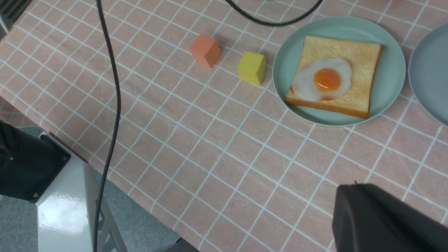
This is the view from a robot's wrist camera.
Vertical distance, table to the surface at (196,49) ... 3.7 cm.
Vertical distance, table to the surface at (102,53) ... 0.0 cm.
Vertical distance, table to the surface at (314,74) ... 2.7 cm.
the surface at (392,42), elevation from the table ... 1.8 cm.
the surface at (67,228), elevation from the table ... 1.6 cm.
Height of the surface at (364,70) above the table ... 2.9 cm.
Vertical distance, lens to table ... 45.1 cm.
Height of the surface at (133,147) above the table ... 0.0 cm.
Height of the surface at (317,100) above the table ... 2.5 cm.
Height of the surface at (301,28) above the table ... 1.8 cm.
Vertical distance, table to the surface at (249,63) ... 3.6 cm.
